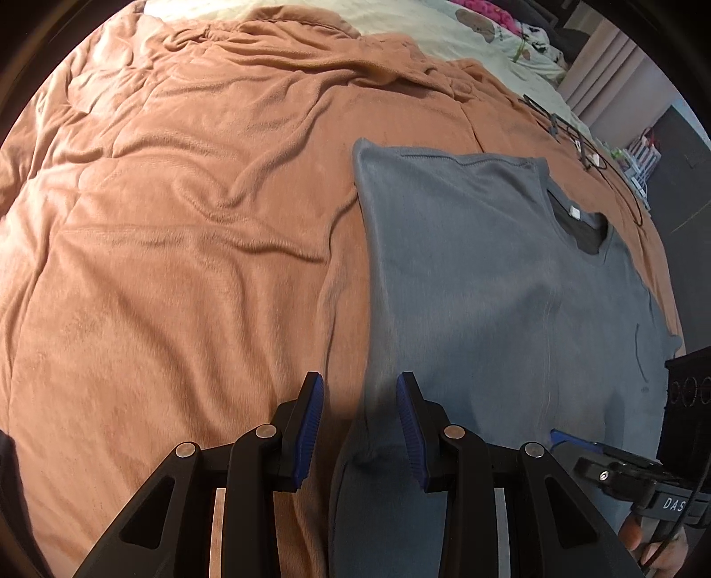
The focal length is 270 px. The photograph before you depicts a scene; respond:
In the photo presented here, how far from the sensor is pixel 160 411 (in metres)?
0.101

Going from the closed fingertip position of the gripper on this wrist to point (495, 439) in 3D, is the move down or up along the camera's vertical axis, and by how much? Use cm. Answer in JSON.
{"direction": "down", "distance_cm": 4.4}

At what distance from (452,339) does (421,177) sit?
131 mm

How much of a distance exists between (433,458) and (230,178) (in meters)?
0.195

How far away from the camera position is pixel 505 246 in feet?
0.629

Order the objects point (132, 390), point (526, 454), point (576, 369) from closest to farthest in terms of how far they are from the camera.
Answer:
point (526, 454)
point (132, 390)
point (576, 369)

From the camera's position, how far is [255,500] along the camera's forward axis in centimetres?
4.8

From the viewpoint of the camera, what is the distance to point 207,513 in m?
0.050

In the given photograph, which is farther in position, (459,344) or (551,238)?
(551,238)

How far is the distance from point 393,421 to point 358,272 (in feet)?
0.272

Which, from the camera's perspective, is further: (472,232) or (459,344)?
(472,232)

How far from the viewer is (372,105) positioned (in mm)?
210

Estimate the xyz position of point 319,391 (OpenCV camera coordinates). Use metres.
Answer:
(-0.015, 0.034, 0.105)

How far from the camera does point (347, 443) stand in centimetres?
11.4

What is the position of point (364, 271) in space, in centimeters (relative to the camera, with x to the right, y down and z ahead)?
(0.4, -2.0, 15.6)

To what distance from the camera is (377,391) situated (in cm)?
12.6

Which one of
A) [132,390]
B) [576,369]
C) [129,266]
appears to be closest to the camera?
[132,390]

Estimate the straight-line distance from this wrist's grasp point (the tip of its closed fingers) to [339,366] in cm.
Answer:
1.1

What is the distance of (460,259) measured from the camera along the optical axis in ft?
0.571

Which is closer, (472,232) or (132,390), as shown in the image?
(132,390)

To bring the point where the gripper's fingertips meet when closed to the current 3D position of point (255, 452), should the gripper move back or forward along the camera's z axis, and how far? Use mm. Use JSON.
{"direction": "back", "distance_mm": 66}

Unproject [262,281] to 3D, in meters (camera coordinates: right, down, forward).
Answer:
(-0.051, -0.014, 0.141)

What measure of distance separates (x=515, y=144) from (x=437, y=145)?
0.120m

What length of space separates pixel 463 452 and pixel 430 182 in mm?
194

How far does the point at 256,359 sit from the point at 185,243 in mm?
82

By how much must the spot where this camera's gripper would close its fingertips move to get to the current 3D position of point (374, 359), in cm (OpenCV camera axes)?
(0.9, -0.9, 0.4)

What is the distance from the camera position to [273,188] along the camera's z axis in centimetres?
16.3
